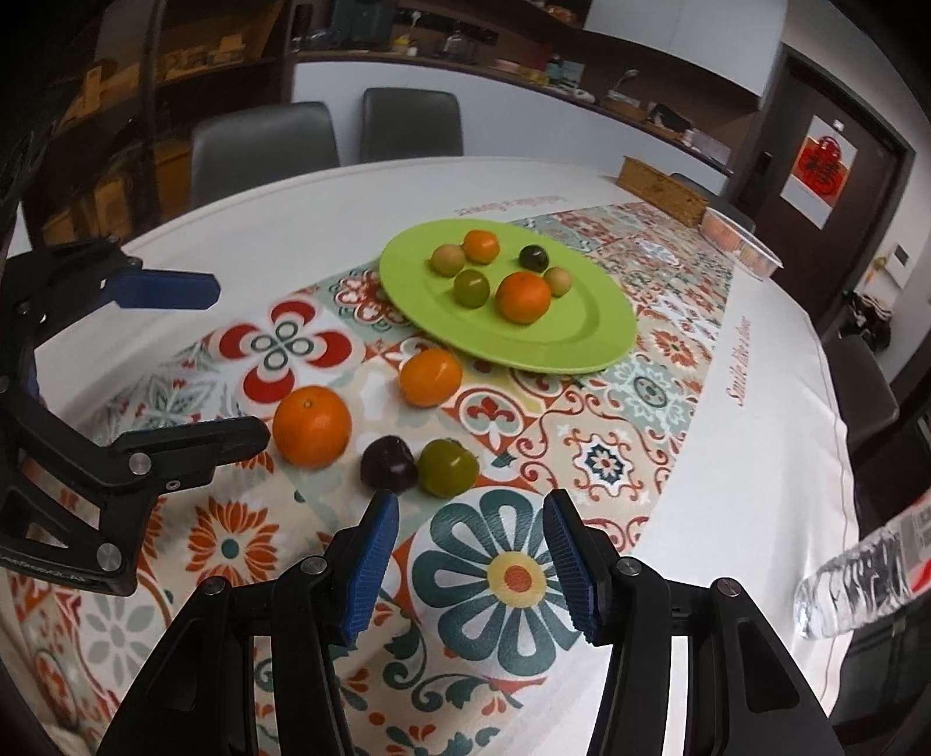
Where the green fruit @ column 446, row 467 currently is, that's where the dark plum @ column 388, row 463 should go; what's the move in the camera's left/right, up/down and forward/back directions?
26 mm to the right, 2 mm down and 4 mm forward.

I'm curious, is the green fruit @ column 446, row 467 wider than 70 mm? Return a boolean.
False

